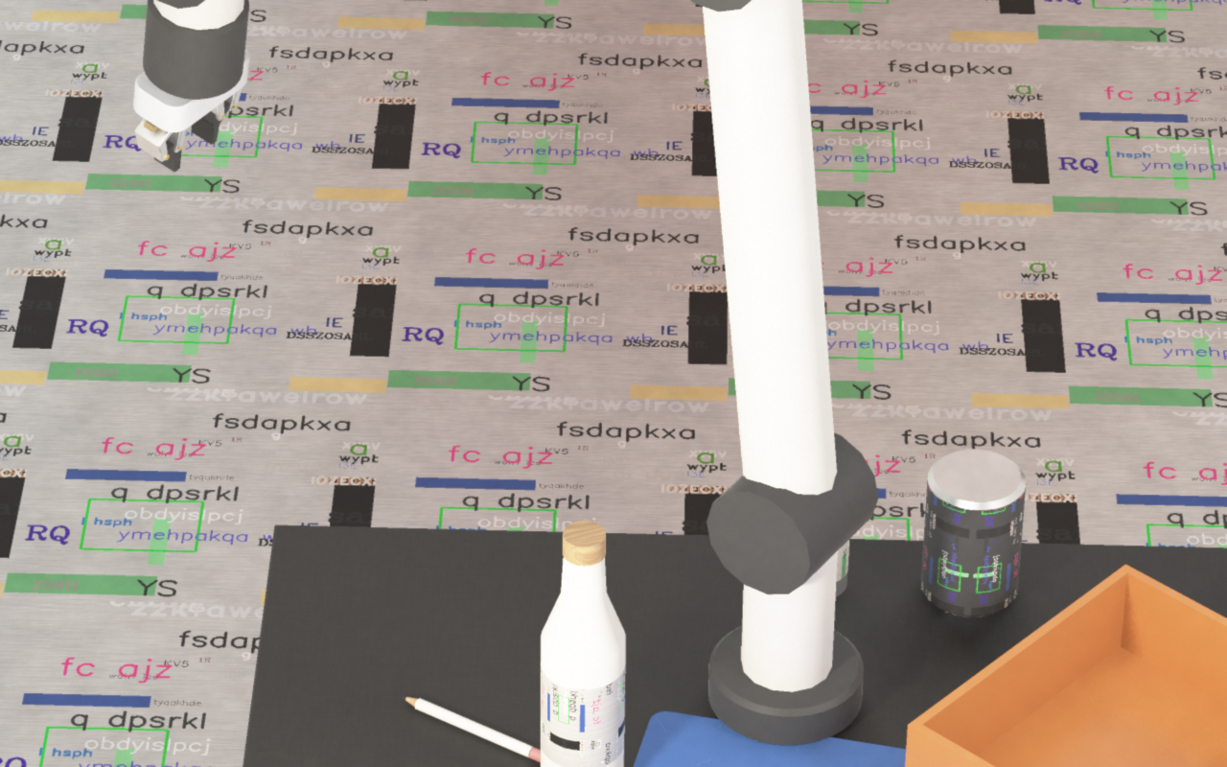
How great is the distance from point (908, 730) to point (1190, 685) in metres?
0.264

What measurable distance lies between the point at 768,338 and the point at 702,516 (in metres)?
1.393

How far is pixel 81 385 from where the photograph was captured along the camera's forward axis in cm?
492.6

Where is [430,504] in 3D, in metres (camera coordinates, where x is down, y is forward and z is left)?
(0.119, 4.773, 0.180)

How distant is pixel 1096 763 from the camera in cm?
354.0

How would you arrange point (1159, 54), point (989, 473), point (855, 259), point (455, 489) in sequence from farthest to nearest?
point (1159, 54) > point (855, 259) > point (455, 489) > point (989, 473)

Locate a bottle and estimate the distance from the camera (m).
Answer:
(583, 662), 3.416 m

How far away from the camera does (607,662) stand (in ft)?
11.227

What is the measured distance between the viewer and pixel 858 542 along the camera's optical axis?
147.89 inches

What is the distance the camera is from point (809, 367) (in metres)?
3.399

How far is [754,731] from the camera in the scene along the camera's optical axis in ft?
11.650

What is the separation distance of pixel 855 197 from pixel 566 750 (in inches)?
72.28

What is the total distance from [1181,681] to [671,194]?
1696mm

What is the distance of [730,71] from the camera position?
327.1 centimetres

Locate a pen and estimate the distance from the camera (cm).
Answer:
(475,728), 356.1 cm

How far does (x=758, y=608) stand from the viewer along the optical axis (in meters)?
3.518

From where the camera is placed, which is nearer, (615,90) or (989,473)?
(989,473)

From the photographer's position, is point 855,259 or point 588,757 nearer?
point 588,757

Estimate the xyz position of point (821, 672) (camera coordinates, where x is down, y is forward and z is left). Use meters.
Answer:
(0.212, 3.557, -0.152)
